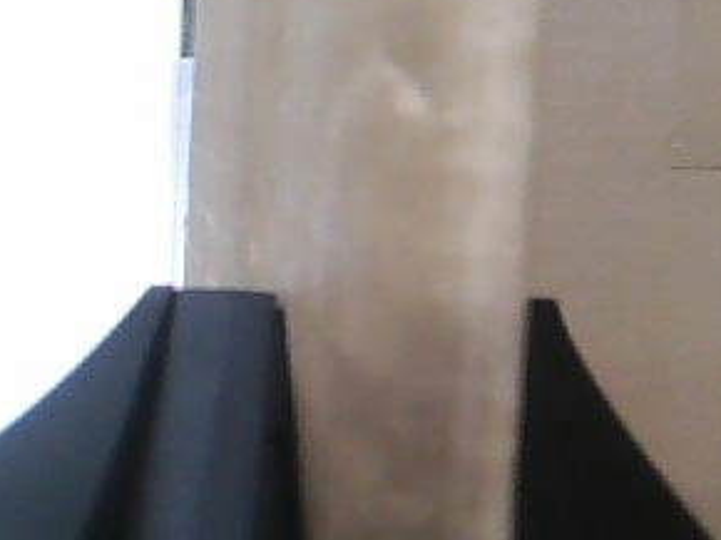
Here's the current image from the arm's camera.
Give me the range from the camera to the surface at (x=70, y=128). [meters] Digits only. 0.774
Which is the more distant of the surface at (x=712, y=105) and the surface at (x=244, y=130)? surface at (x=712, y=105)
In this picture, how far from the camera is the surface at (x=543, y=272) (meters)? Digits only. 0.358
Find the distance between the surface at (x=120, y=523) and the camera. [meters] Digits only. 0.079
Distance of the surface at (x=443, y=304) from the lens (meters)? Digits only. 0.077
What is the depth value of the surface at (x=518, y=508) (meters)? Digits only. 0.082
